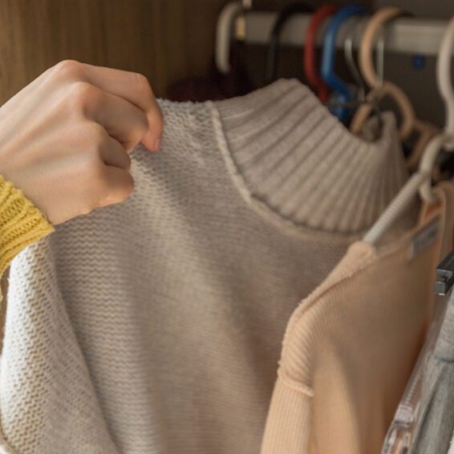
Prompt: Which of the spot at 131,9 or the spot at 334,398 is the shorter distance from the camera?
Options: the spot at 131,9 | the spot at 334,398
Response: the spot at 334,398

Prompt: Camera-to-white plastic hanger near 437,141 range?
Options: 92 cm | 23 cm | 46 cm
Response: 92 cm

Prompt: Which has the larger distance to the camera, the spot at 140,271 or the spot at 125,58?
Options: the spot at 125,58 | the spot at 140,271
Response: the spot at 125,58

Prompt: How far does the camera sit from the blue hanger near 330,61?
Options: 97 cm | 158 cm
Response: 97 cm

Prompt: Give the 3D distance separating the blue hanger near 330,61 and the white plastic hanger near 437,141.
Options: 12 cm | 7 cm
Response: 12 cm

Prompt: Checking: how far is the spot at 131,9 from the spot at 140,271?
Options: 28 cm | 57 cm
Response: 28 cm

Prompt: How far apart, point to point, are the spot at 125,58 and the spot at 334,398?
Options: 221 cm | 66 cm | 120 cm | 36 cm
Response: 36 cm

